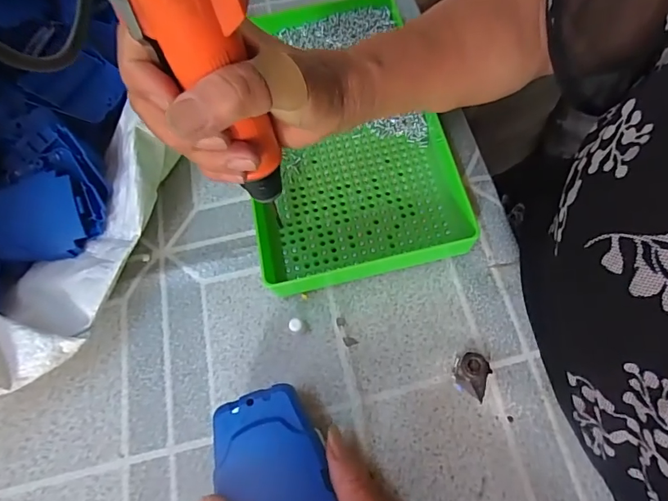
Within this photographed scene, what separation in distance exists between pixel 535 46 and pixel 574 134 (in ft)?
2.31

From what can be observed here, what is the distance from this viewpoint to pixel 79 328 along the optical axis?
298 mm

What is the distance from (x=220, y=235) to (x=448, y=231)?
0.561 ft

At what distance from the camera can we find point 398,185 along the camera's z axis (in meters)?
0.34

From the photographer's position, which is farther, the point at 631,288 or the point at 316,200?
the point at 316,200

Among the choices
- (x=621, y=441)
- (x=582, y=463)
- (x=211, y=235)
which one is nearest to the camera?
(x=621, y=441)

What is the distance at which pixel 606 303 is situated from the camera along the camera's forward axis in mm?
206

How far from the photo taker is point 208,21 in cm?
16.7

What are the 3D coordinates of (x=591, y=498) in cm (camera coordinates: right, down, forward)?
(15.0, 14.3, 26.1)

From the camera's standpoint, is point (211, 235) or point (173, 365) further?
point (211, 235)

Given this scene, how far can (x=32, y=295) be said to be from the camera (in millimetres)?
314

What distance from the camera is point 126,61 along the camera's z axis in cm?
19.0

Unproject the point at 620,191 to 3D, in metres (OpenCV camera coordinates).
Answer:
(0.133, -0.027, 0.196)

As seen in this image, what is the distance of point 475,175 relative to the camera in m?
0.34

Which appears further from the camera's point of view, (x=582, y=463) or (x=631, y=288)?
(x=582, y=463)

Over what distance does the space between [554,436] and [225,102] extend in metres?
0.27

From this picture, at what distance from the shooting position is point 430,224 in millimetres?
325

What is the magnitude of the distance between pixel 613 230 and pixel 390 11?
28.0cm

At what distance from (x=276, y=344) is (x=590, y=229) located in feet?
0.68

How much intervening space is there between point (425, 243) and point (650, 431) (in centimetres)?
16.7

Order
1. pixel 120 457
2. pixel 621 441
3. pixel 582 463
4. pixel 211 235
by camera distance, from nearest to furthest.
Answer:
pixel 621 441, pixel 582 463, pixel 120 457, pixel 211 235

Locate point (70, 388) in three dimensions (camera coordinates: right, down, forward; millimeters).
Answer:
(-170, 88, 315)

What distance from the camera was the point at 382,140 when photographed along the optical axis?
35.1cm
